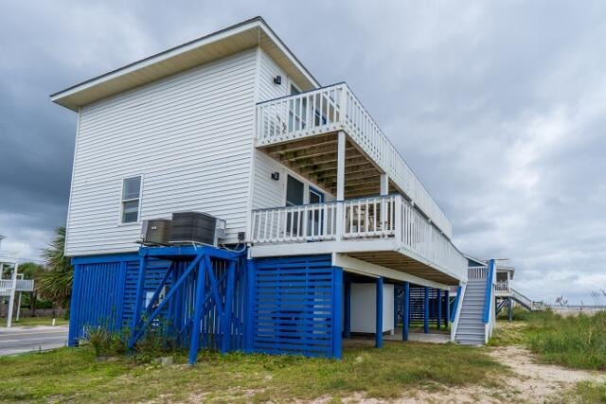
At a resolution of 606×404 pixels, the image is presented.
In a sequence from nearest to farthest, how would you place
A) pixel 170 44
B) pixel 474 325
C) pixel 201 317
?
pixel 201 317
pixel 170 44
pixel 474 325

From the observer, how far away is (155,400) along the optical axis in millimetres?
5977

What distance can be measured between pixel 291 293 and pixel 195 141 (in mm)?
5104

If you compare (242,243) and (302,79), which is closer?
(242,243)

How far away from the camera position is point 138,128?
1344 cm

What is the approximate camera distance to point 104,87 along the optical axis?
541 inches

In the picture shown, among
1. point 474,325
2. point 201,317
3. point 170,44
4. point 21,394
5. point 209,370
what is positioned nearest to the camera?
point 21,394

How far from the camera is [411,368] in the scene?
7902 mm

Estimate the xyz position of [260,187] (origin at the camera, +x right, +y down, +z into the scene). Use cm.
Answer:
(-107, -36, 1120)

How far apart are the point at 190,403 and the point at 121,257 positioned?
26.9 ft

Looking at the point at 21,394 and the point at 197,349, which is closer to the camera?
the point at 21,394

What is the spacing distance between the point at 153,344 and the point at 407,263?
256 inches

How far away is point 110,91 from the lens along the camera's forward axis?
14.0m

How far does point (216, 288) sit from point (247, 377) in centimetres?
261

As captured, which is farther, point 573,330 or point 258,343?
point 573,330

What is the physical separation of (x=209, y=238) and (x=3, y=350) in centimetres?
833

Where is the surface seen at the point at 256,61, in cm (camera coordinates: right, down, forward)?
(-121, -362, 1137)

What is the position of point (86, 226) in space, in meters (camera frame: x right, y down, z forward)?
(-6.87, 0.78, 13.97)

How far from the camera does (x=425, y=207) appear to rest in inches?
706

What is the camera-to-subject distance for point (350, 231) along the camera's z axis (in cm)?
945

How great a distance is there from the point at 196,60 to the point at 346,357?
8.68 metres

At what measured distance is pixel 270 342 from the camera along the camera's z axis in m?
9.91

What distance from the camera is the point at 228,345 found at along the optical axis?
33.3 ft
